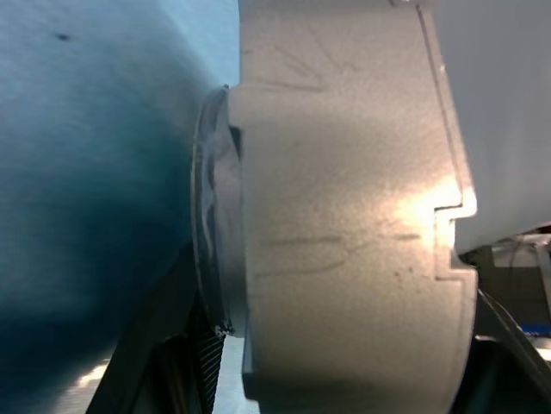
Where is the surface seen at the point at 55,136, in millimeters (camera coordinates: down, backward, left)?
(-19, -85, 57)

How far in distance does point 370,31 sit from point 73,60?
3.06 inches

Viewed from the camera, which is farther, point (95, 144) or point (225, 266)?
point (95, 144)

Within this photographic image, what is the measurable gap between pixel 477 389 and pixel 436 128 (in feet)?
0.16

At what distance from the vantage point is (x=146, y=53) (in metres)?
0.11

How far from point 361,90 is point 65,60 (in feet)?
0.26

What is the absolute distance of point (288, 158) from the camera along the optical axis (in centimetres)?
5.4

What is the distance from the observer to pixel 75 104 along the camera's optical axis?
0.294ft

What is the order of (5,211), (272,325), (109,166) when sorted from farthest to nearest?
(109,166)
(5,211)
(272,325)

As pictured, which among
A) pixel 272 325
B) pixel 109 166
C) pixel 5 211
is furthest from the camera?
pixel 109 166

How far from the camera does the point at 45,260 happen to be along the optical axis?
79 millimetres

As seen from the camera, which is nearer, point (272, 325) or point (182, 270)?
point (272, 325)

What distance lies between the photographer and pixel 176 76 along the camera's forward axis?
4.67 inches

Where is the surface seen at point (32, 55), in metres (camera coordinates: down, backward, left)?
(-0.038, -0.081, 0.060)

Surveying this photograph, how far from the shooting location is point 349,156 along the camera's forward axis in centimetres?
5.4

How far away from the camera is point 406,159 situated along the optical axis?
2.15 inches

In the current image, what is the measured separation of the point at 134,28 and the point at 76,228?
0.211ft

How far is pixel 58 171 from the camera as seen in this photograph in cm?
8.5

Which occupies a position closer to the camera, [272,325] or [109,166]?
[272,325]

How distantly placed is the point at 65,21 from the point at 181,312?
0.266 feet

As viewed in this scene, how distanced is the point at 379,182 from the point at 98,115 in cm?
8.2

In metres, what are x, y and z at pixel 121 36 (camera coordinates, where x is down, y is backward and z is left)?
(-0.052, -0.100, 0.047)

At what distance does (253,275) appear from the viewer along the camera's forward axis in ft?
0.18
